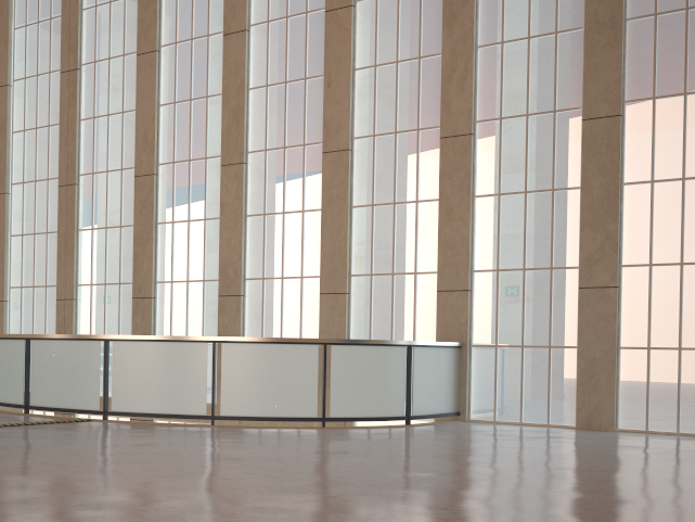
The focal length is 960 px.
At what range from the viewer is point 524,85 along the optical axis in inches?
852

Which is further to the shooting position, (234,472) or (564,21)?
(564,21)

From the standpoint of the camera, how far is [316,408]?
18719 millimetres

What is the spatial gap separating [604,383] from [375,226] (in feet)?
22.0

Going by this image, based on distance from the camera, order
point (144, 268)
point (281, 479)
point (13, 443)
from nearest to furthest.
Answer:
1. point (281, 479)
2. point (13, 443)
3. point (144, 268)

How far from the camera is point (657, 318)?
1957cm

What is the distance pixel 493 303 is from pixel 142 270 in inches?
427

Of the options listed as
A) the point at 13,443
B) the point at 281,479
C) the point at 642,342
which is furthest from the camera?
the point at 642,342

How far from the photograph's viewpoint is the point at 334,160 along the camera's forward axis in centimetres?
2403

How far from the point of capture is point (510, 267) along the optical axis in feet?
70.2

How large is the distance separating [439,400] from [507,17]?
8570mm

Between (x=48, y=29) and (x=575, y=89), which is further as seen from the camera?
(x=48, y=29)

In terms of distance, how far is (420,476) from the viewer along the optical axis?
11.7 meters

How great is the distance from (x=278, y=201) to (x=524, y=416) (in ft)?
28.1

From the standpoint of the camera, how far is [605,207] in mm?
20215

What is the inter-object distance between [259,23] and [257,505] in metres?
18.8

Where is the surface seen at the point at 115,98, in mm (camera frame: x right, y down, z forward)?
(-6880, -4793, 28706)

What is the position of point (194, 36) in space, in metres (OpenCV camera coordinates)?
(-4.25, -6.18, 27.14)

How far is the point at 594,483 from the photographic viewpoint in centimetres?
1150

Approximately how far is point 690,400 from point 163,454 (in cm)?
1090

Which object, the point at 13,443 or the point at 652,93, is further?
the point at 652,93

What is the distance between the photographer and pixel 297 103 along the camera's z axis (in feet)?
82.0

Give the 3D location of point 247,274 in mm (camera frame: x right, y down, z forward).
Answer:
(-2646, 350, 25407)
